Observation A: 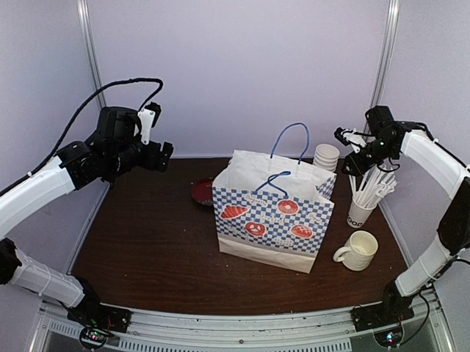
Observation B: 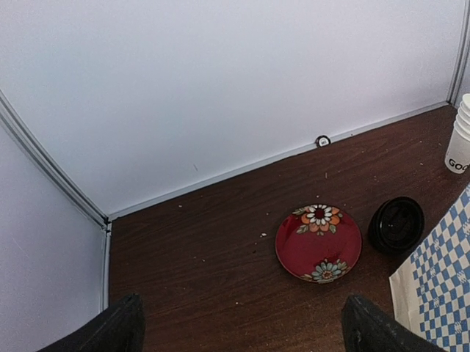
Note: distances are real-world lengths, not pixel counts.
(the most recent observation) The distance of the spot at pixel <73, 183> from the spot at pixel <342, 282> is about 0.63 m.
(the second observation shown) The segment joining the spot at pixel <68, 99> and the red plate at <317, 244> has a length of 0.55 m.
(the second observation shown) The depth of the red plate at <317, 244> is 0.42 m.
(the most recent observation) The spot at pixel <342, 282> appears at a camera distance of 0.37 m.
